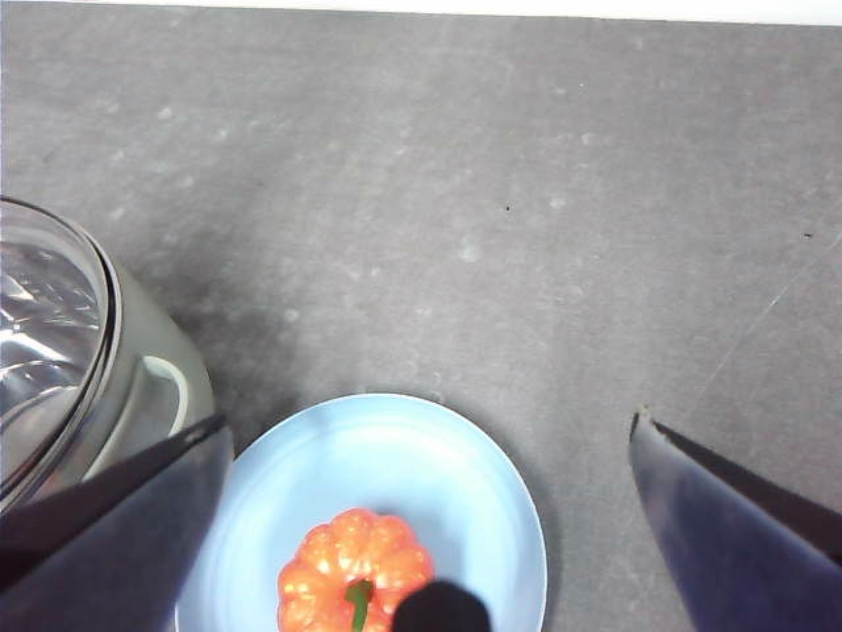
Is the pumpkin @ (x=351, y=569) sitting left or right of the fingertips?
Left for the pumpkin @ (x=351, y=569).
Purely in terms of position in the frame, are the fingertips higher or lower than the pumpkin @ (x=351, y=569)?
The fingertips are higher in the frame.
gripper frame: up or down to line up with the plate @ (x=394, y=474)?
Go down.
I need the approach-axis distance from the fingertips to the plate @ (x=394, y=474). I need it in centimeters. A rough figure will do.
Roughly 19 centimeters.
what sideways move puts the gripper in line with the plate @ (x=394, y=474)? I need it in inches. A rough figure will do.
1 inch to the left, more or less.
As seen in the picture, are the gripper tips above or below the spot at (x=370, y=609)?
The gripper tips appear above the spot at (x=370, y=609) in the picture.
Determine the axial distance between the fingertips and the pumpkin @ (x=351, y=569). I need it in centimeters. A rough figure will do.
Roughly 11 centimeters.
